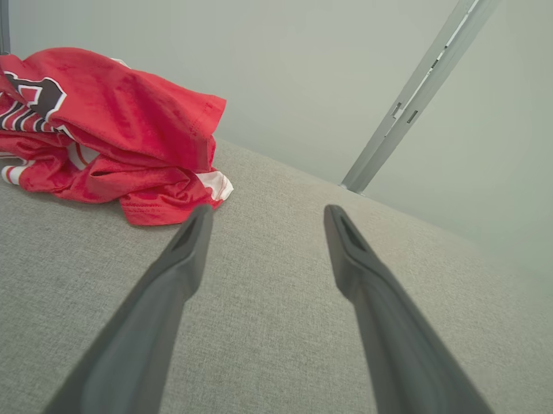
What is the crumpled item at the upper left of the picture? Jersey
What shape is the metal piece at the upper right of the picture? Long, straight and narrow
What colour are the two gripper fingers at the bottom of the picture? The gripper fingers are grey.
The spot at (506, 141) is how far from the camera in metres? Approximately 0.740 m.
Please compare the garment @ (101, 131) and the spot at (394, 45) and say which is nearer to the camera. The garment @ (101, 131) is closer to the camera.
